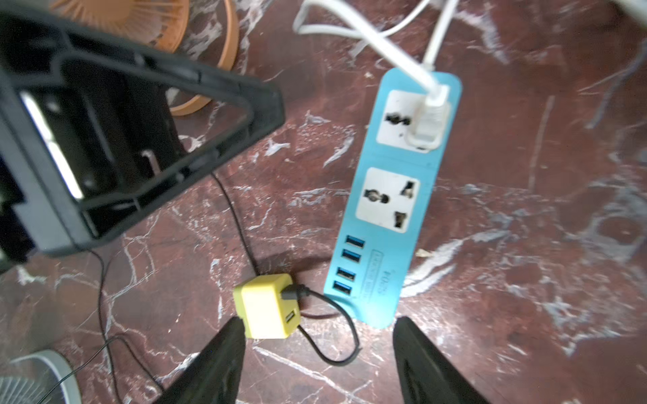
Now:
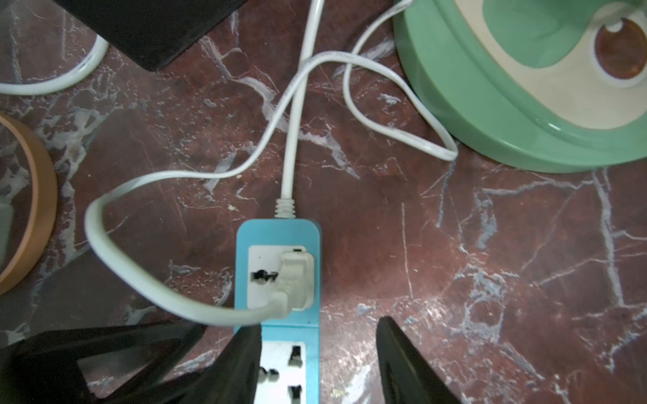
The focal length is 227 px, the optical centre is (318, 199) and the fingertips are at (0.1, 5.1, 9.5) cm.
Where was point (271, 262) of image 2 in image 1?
[407, 107]
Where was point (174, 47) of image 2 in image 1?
out of view
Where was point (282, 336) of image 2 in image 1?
[400, 170]
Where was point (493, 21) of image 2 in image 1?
out of view
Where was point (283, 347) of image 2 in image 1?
[399, 179]
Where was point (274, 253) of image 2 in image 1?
[412, 99]
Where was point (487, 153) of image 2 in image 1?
out of view
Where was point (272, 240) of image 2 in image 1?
[412, 89]
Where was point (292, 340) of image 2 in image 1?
[409, 176]
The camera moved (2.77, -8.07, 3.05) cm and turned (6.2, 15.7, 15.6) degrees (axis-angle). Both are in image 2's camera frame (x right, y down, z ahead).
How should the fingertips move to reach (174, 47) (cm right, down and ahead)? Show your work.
Match in image 1: out of view, so can't triangulate
Depth ≈ 16.5 cm
Right of the camera ≈ -10.5 cm
Down from the camera ≈ -10.4 cm
Offset = (right, down, depth) − fingertips = (-10.5, -10.4, 16.5) − (0.1, 5.1, 9.5) = (-10.6, -15.5, 7.0) cm
Is that point where the fingertips would close? no
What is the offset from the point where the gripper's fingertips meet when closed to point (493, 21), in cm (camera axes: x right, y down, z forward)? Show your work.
Match in image 1: out of view, so can't triangulate
Depth ≈ 13.7 cm
Right of the camera ≈ 10.6 cm
Down from the camera ≈ -10.1 cm
Offset = (right, down, depth) − fingertips = (10.6, -10.1, 13.7) − (0.1, 5.1, 9.5) = (10.5, -15.2, 4.2) cm
Is that point where the fingertips would close? no
